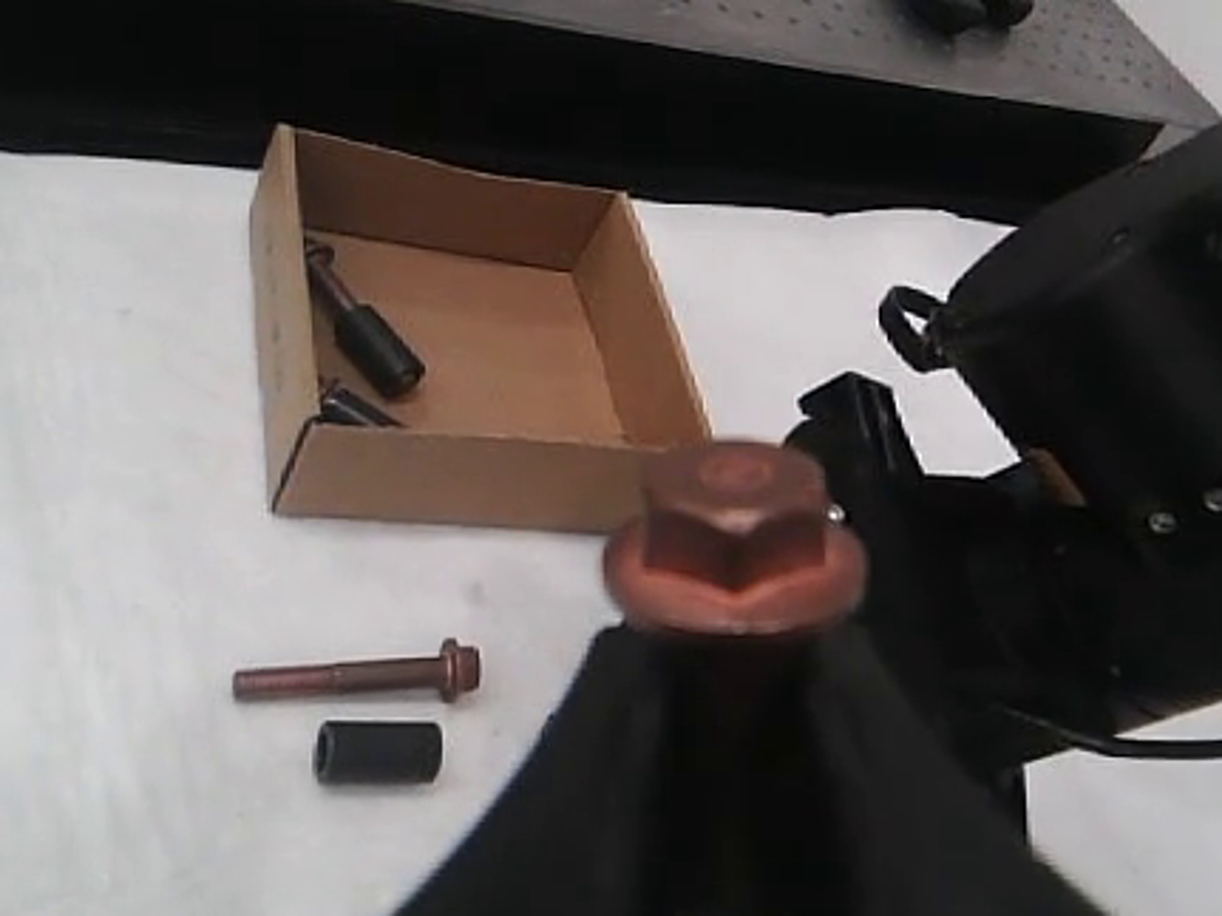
Now determine: the copper bolt or the cardboard box, which is farther from the camera? -> the cardboard box
To pick up the cardboard box, how wide is it across? -> 15.6 cm
